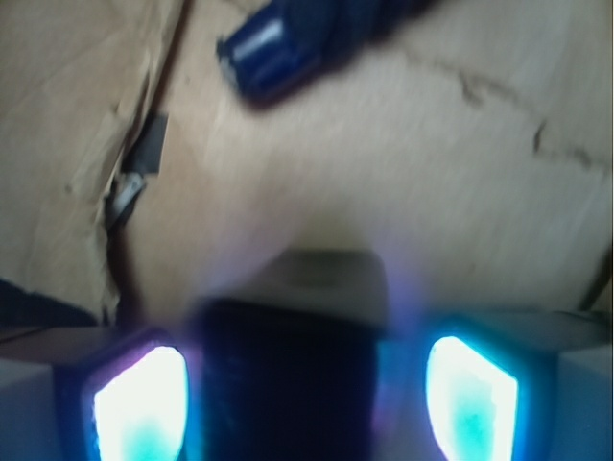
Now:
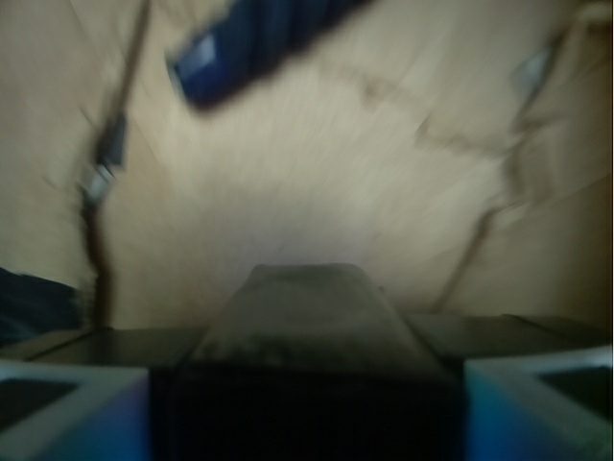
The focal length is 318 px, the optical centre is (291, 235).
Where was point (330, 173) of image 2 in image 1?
[420, 188]
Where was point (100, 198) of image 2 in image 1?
[128, 209]
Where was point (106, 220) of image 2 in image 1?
[135, 236]
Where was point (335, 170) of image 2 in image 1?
[426, 184]
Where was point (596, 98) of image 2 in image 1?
out of view
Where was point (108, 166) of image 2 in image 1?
[141, 173]
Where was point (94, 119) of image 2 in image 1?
[125, 112]
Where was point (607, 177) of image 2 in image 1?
out of view
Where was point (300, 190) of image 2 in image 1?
[379, 209]
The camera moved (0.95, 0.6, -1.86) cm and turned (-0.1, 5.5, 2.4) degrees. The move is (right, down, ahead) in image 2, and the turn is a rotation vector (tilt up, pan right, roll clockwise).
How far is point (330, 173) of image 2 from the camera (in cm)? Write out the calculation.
In image 1: (420, 188)
Lens distortion: small
With the camera's turn undone = (420, 188) rotated by (0.1, -5.5, -2.4) degrees = (384, 184)
Disparity in x = 384 - 330 = 54 px
Pixels from centre = 384 - 291 = 93 px
Depth = (focal length · move right - pixels from centre · move ahead) / disparity = (318 · 0.95 - 93 · (-1.86)) / 54 = (302.1 - (-172.98)) / 54 = 475.08 / 54 = 8.8 cm
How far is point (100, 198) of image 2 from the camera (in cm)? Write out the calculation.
In image 1: (128, 209)
Lens distortion: too large to triangulate
Depth ≈ 8.6 cm
